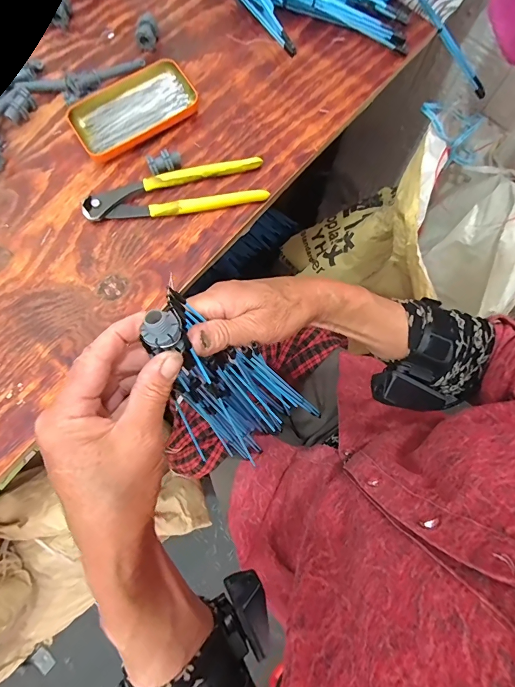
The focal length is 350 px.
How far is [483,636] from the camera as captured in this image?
149 millimetres

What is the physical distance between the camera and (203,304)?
0.27 meters

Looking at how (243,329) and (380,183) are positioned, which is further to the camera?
(380,183)

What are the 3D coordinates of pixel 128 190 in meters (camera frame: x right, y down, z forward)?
(-0.148, -0.175, 0.404)

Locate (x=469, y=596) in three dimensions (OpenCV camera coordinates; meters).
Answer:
(0.099, 0.118, 0.165)

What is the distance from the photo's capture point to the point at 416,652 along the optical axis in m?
0.17

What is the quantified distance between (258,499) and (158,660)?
28.5cm

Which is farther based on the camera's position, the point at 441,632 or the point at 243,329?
the point at 243,329

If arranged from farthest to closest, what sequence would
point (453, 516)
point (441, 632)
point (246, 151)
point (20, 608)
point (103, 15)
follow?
point (20, 608) → point (103, 15) → point (246, 151) → point (453, 516) → point (441, 632)

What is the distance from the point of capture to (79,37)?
1.525 ft

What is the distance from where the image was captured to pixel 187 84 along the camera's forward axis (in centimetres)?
42.4

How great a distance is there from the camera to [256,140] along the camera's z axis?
1.389 feet

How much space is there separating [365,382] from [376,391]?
0.695 feet

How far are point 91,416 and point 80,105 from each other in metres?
0.40

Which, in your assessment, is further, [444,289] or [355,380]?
[444,289]

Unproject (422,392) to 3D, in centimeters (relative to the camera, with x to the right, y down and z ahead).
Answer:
(15.8, 4.7, 33.8)

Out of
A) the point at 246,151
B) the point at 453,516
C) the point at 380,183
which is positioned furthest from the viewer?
the point at 380,183

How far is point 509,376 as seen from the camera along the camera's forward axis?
0.29m

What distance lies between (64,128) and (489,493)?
55.1 cm

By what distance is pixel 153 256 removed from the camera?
1.291 ft

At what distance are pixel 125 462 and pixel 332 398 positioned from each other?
39.8 cm

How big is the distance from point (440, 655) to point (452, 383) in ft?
0.77

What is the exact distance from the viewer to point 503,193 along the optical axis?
1.812ft
